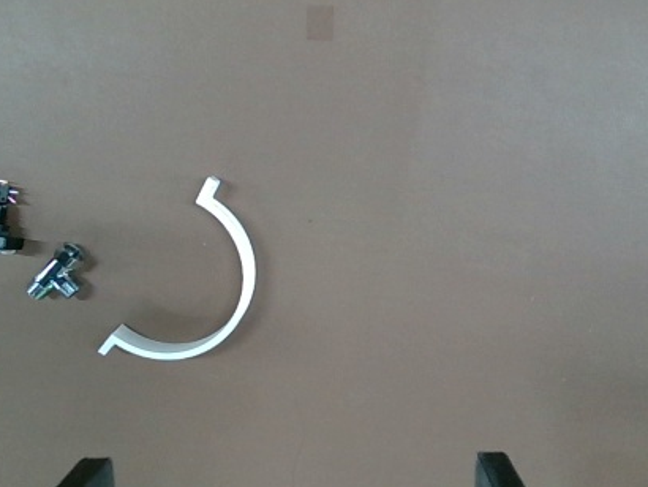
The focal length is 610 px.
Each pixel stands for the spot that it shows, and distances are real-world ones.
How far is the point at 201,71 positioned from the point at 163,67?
3.5 centimetres

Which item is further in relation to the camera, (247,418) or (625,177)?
(247,418)

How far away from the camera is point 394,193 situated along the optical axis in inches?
22.14

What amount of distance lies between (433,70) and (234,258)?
251 mm

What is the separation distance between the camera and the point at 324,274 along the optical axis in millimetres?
578

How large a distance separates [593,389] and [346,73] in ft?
1.245

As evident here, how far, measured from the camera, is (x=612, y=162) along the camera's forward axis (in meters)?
0.548

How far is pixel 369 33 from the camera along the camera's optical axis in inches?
21.27

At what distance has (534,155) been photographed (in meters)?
0.550

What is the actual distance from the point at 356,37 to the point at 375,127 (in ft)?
0.266

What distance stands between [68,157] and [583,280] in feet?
1.620

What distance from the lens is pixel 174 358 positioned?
0.582 metres

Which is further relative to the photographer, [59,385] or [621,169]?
[59,385]

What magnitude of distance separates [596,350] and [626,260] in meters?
0.090

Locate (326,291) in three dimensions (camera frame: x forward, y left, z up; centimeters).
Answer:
(58.0, -0.2, -4.5)

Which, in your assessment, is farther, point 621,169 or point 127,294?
point 127,294

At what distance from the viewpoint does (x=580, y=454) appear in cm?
59.3

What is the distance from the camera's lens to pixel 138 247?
1.910 ft

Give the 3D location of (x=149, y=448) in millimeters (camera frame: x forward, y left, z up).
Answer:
(615, 174, -204)

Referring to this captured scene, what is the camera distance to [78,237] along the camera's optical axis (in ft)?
1.914

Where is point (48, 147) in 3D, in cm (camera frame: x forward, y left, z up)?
(57.1, 25.6, 8.9)
